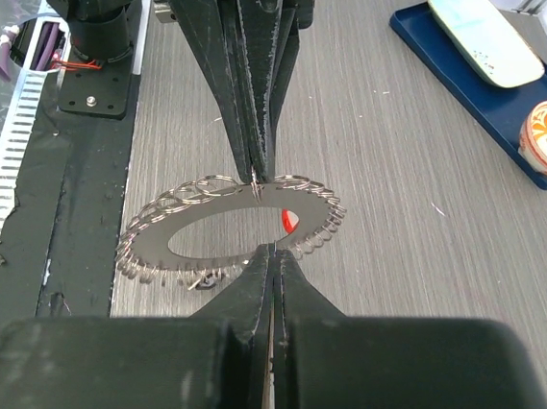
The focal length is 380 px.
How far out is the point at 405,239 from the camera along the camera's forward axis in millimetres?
441

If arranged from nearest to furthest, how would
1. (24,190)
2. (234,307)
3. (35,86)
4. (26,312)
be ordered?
(234,307) < (26,312) < (24,190) < (35,86)

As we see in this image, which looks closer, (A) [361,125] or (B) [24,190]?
(B) [24,190]

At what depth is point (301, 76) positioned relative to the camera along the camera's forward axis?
517mm

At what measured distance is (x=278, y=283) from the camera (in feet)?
0.341

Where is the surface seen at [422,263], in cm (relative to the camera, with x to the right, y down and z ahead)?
(17.3, 6.9, 43.3)

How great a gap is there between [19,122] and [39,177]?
0.071 metres

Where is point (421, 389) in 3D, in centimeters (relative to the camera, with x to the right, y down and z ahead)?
(1.2, 1.5, 3.0)

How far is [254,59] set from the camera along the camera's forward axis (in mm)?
145

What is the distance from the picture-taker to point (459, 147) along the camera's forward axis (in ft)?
1.724

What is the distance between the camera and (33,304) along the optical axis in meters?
0.331

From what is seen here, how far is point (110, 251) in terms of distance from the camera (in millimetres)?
366

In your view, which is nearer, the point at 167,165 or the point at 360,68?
the point at 167,165

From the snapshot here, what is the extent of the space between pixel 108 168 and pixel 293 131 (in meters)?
0.220

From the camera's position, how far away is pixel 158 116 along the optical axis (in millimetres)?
442

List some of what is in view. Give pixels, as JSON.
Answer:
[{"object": "keyring", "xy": [223, 223]}, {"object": "red tag", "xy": [286, 220]}]

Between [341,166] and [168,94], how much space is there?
0.228 metres

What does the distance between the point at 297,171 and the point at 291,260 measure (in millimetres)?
329
